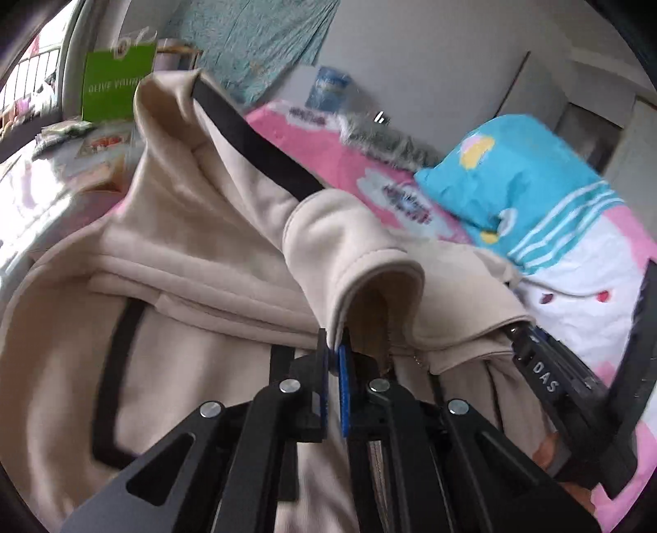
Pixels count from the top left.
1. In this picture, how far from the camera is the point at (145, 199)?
15.2 cm or so.
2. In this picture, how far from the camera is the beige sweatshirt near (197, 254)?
15.8 cm or so.
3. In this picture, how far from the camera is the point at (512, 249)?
34.0 cm or so.
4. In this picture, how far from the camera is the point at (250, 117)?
46.9 cm or so.
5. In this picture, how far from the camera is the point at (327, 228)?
11.7 cm or so.
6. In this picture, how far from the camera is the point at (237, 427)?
6.2 cm or so.
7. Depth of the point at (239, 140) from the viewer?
The depth is 13.0 cm.
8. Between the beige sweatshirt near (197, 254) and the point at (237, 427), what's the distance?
I get 13.0 cm.
